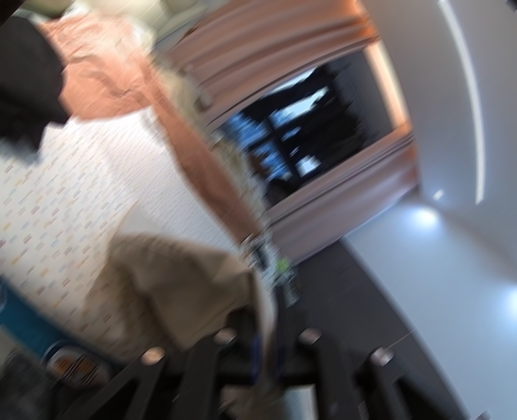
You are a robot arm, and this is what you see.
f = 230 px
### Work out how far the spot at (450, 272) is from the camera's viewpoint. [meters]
1.44 metres.

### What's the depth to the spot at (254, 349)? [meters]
0.07 metres.

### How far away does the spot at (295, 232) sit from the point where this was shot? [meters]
2.21 metres.

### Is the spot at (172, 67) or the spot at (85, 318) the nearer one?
The spot at (85, 318).

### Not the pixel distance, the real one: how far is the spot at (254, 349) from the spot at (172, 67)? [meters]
1.90 metres.

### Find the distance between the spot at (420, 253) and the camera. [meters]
1.75 metres.

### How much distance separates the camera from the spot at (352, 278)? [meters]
1.98 metres.

